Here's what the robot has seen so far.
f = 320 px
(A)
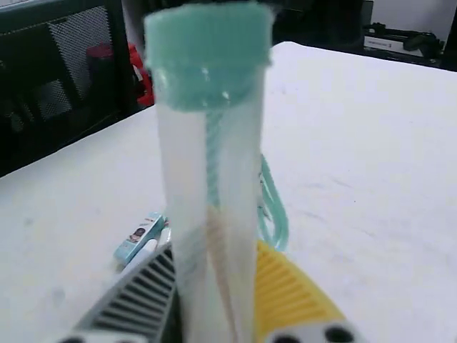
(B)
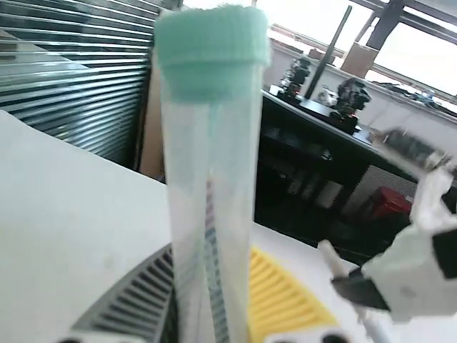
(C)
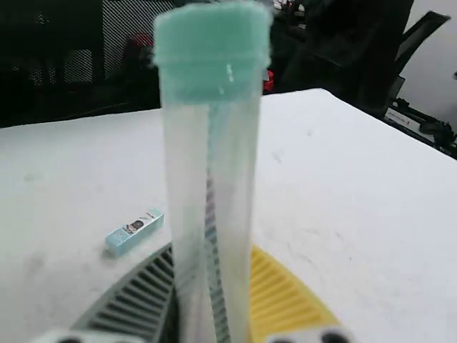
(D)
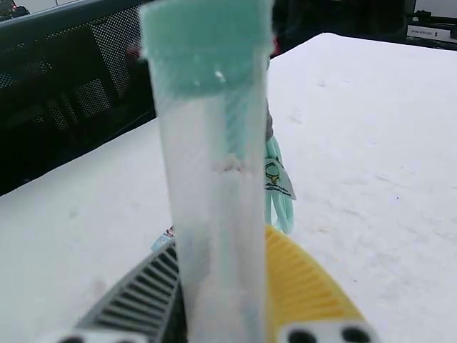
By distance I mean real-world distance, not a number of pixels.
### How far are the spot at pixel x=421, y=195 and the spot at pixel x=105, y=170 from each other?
37 centimeters

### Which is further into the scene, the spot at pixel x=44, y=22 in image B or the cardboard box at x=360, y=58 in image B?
The cardboard box at x=360, y=58 in image B

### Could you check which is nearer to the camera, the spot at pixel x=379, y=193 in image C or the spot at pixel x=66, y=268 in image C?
The spot at pixel x=66, y=268 in image C

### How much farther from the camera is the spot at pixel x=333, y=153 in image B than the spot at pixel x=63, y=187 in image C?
23 centimeters

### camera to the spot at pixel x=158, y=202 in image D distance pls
36 centimeters

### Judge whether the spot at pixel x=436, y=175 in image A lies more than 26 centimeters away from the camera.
Yes

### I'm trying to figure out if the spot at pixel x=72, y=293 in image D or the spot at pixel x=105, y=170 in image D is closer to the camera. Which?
The spot at pixel x=72, y=293 in image D

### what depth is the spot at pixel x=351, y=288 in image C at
30 centimeters

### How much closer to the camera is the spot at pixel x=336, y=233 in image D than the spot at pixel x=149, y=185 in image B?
27 centimeters

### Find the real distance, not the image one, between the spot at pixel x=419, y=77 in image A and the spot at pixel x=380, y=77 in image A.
6 centimeters

